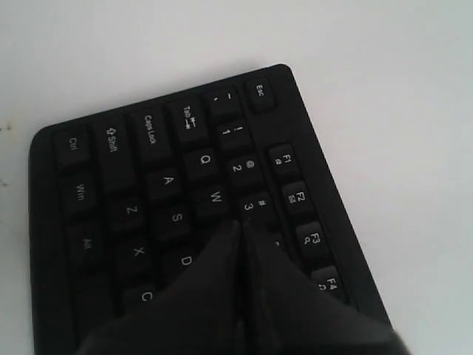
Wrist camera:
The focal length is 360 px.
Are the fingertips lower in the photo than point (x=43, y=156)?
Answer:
Yes.
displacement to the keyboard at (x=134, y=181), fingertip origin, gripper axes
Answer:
48 mm to the left / 6 mm up / 55 mm forward.
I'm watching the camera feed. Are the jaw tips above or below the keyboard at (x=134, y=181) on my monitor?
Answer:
Below.
